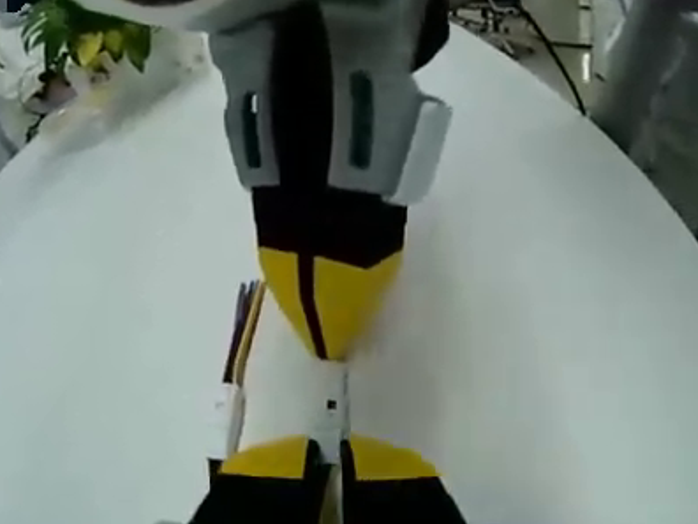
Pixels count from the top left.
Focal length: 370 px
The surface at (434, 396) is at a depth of 13.5 cm.
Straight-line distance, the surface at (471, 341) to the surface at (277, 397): 8.4 cm.
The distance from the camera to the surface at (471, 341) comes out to 14.8 cm.
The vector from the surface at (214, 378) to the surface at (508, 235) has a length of 16.3 cm.
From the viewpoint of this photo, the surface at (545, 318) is 14.7 cm away.
